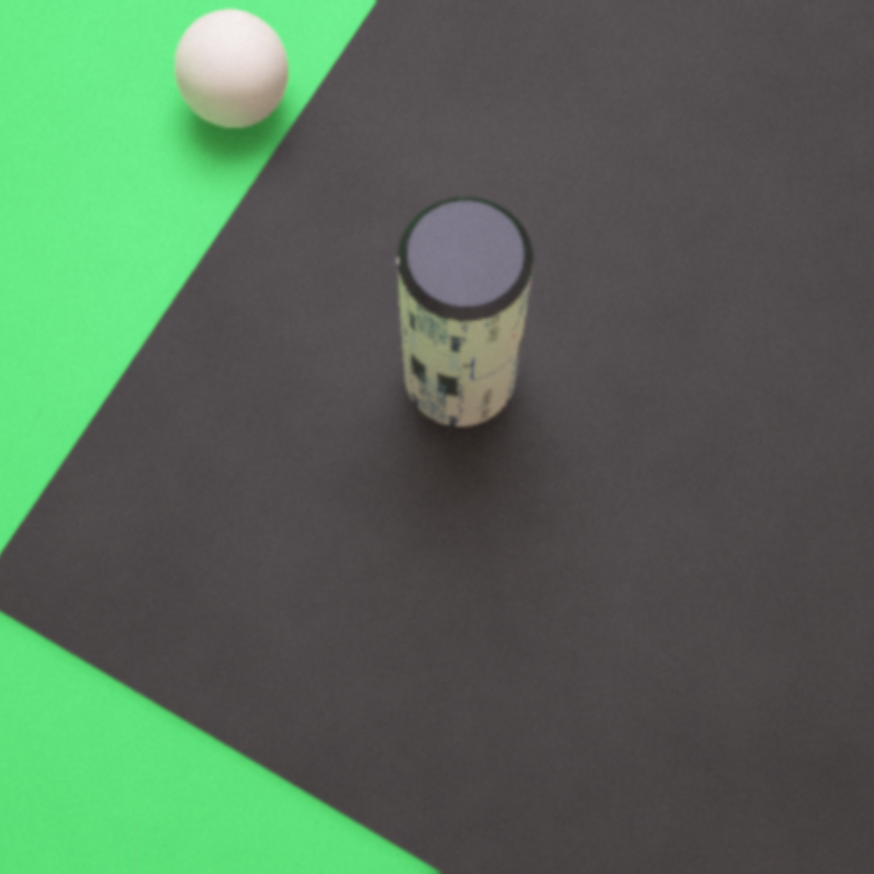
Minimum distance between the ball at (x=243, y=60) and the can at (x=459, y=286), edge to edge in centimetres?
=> about 13.8 centimetres
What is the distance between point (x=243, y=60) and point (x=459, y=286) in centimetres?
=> about 20.6 centimetres
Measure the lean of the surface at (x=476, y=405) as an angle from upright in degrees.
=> about 0°
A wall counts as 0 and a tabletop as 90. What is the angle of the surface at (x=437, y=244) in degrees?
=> about 90°
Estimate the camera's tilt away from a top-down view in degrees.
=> about 18°
